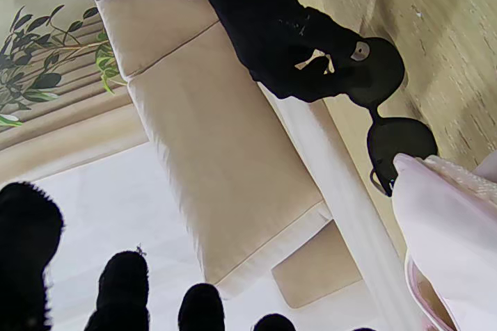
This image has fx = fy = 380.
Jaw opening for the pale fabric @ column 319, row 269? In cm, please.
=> 7.4 centimeters or so.
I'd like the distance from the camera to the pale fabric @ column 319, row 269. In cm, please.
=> Approximately 54.7 centimeters.
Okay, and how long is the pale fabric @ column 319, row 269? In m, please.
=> Estimated 0.114 meters.
